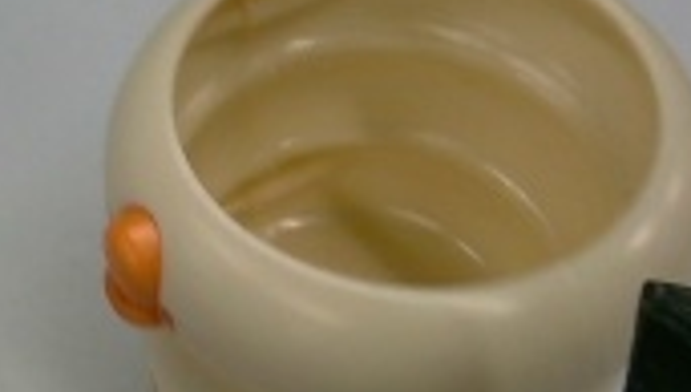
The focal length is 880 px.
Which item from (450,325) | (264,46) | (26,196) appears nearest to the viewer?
(450,325)

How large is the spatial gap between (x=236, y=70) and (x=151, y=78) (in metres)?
0.026

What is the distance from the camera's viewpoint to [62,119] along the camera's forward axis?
0.269 meters

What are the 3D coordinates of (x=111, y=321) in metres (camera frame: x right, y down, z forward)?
(-0.063, 0.033, 0.228)

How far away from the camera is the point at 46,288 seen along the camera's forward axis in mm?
232

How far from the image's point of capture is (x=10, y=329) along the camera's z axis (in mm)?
224

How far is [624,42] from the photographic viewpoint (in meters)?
0.159

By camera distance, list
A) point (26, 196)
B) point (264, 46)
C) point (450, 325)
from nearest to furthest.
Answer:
1. point (450, 325)
2. point (264, 46)
3. point (26, 196)

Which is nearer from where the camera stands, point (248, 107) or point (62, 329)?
point (248, 107)

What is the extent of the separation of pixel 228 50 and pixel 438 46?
0.045 m

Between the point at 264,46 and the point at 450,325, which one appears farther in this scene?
the point at 264,46

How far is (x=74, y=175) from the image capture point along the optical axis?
0.841ft

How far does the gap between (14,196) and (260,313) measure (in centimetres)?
15.1

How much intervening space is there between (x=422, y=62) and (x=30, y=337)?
0.123m

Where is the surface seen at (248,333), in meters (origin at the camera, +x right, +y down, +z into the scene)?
(-0.014, 0.020, 0.128)

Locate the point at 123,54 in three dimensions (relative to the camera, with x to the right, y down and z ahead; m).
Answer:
(-0.074, -0.047, 0.287)

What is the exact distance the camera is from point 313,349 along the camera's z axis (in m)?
0.126

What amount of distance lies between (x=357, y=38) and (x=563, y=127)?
4.4cm

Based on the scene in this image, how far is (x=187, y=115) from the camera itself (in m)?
0.157

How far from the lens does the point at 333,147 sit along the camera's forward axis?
7.97 inches

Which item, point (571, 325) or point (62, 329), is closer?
point (571, 325)

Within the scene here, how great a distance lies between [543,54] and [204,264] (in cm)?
8.1

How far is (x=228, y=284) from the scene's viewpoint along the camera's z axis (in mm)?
128
